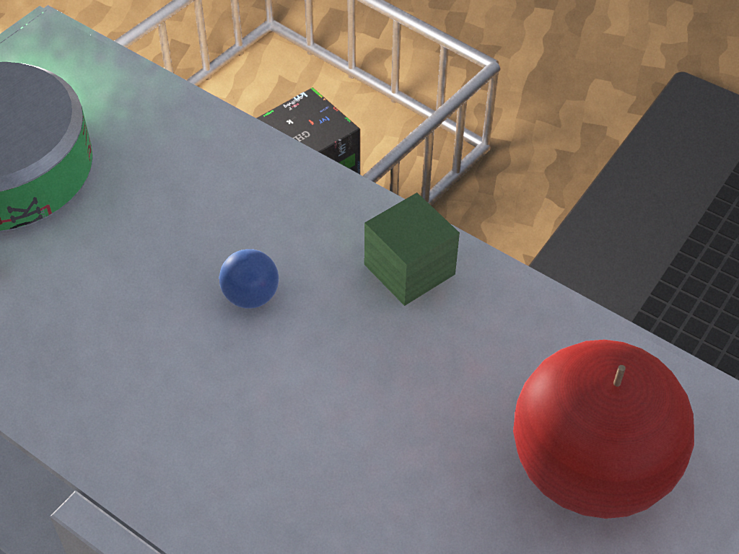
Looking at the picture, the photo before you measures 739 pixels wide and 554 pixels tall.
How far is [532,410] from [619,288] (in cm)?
58.4

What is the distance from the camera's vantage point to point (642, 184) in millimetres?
1071

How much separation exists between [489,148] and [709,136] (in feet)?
0.676

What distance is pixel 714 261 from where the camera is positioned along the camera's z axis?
1015 millimetres

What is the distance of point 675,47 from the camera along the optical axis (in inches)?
47.40

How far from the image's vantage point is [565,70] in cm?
118.1

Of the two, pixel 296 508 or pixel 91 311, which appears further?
pixel 91 311

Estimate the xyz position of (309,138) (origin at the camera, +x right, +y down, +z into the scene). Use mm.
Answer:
(-46, -106, 907)

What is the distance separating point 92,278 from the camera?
0.531 metres

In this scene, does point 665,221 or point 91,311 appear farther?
point 665,221

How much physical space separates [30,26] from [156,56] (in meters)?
0.560

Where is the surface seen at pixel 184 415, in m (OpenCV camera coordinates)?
(-0.076, 0.057, 0.488)

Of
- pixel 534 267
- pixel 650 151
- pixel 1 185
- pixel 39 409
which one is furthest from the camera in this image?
pixel 650 151

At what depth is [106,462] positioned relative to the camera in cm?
47.4

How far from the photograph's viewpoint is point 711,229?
103.8 cm

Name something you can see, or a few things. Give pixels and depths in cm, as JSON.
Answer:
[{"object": "cube", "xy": [410, 248], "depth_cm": 50.5}]

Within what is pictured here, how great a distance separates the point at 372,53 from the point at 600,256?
33.5cm

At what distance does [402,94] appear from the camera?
113.9cm
